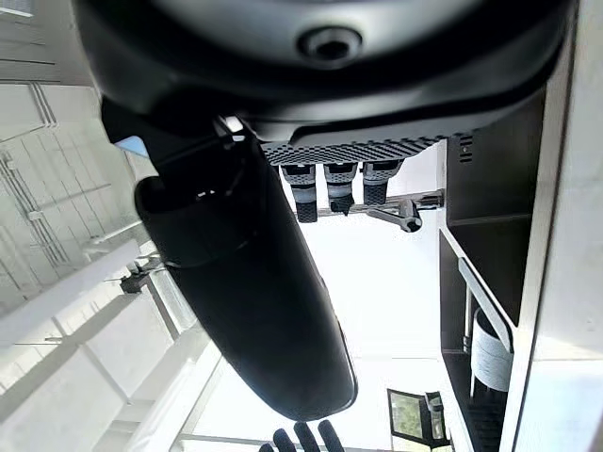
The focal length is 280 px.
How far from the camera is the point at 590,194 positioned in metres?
0.16

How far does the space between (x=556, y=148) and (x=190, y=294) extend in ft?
0.76

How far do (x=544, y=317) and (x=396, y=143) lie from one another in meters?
0.23

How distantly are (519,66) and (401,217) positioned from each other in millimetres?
525

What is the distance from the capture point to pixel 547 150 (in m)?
0.19

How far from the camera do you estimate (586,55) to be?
144 millimetres

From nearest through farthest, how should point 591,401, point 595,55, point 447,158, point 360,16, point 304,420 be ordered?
point 360,16, point 304,420, point 595,55, point 591,401, point 447,158

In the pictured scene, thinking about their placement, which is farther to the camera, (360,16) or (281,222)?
(281,222)

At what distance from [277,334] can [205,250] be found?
0.03 metres

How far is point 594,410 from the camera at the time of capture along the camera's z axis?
0.18 meters

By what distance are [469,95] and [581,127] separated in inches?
6.77

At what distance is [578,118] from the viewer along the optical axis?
0.16 m

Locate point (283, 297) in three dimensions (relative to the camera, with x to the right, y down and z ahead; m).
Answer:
(-0.004, 0.014, 0.064)

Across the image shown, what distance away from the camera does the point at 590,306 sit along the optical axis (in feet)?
0.55

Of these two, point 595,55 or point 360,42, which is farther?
point 595,55

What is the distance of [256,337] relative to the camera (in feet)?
0.22

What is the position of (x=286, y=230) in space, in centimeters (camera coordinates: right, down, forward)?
(-0.4, -0.1, 6.6)

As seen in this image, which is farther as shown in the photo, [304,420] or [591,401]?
[591,401]

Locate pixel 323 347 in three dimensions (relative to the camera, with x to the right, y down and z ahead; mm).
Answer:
(5, 29, 73)

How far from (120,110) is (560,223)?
0.24 metres

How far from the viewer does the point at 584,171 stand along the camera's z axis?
0.519ft

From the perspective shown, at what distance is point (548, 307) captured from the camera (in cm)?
21.0

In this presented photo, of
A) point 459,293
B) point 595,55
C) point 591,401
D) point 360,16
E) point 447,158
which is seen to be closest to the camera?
point 360,16
